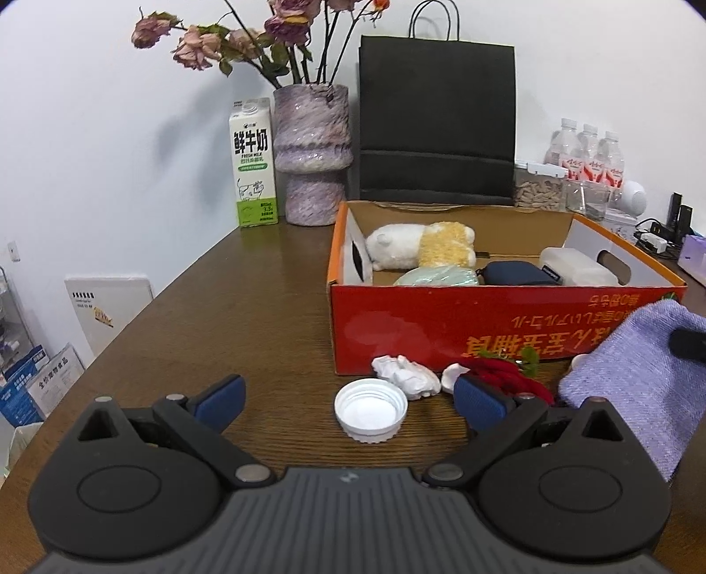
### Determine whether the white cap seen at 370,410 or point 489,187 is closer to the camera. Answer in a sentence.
For the white cap seen at 370,410 versus point 489,187, closer to the camera is the white cap seen at 370,410.

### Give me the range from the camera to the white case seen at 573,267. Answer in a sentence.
The white case seen at 573,267 has a depth from the camera of 28.8 centimeters.

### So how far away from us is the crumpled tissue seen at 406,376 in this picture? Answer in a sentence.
The image puts the crumpled tissue seen at 406,376 at a depth of 19.4 centimeters.

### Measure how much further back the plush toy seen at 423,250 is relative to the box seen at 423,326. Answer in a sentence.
The camera's distance to the plush toy seen at 423,250 is greater than its distance to the box seen at 423,326 by 11.6 centimeters.

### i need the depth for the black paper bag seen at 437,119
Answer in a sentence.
The black paper bag seen at 437,119 is at a depth of 45.4 centimeters.

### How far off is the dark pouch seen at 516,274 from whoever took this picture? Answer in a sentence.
From the lens, the dark pouch seen at 516,274 is about 30.0 centimeters away.

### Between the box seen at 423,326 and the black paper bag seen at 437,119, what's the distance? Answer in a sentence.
From the box seen at 423,326 to the black paper bag seen at 437,119 it is 40.0 centimeters.

